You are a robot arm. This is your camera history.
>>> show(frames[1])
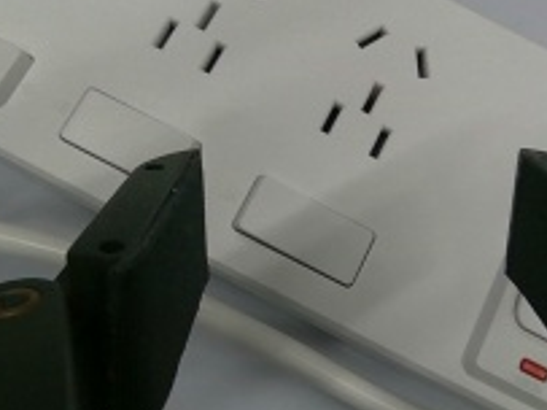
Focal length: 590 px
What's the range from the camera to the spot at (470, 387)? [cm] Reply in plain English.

In this image, the depth of the spot at (470, 387) is roughly 12.5 centimetres.

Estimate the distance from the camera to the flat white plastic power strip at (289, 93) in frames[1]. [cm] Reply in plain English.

The scene depth at the flat white plastic power strip at (289, 93) in frames[1] is 13.8 centimetres.

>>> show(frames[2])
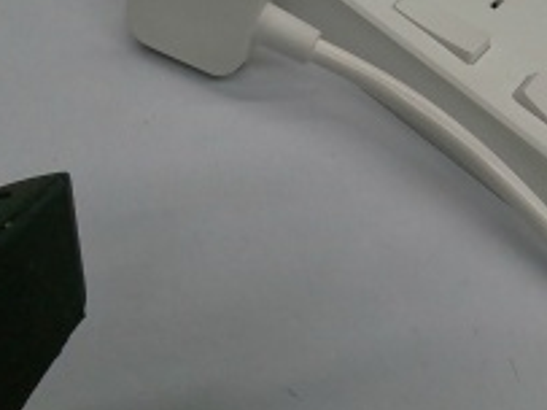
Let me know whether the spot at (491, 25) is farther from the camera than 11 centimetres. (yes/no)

Yes.

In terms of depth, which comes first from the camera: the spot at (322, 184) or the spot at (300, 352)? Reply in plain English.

Of the spot at (322, 184) and the spot at (300, 352), the camera is closer to the spot at (300, 352).

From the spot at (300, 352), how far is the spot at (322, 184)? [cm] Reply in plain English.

The distance from the spot at (300, 352) to the spot at (322, 184) is 4.8 centimetres.

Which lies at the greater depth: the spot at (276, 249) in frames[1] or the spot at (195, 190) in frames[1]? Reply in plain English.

Between the spot at (276, 249) in frames[1] and the spot at (195, 190) in frames[1], the one lying at greater depth is the spot at (276, 249) in frames[1].

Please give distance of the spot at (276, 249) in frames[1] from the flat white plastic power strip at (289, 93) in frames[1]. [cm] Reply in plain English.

Straight-line distance, the spot at (276, 249) in frames[1] to the flat white plastic power strip at (289, 93) in frames[1]: 3.7 centimetres.

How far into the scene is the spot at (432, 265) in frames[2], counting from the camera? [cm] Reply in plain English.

The camera is separated from the spot at (432, 265) in frames[2] by 15.7 centimetres.

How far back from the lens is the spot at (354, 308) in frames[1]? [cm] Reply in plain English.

The scene depth at the spot at (354, 308) in frames[1] is 12.8 centimetres.

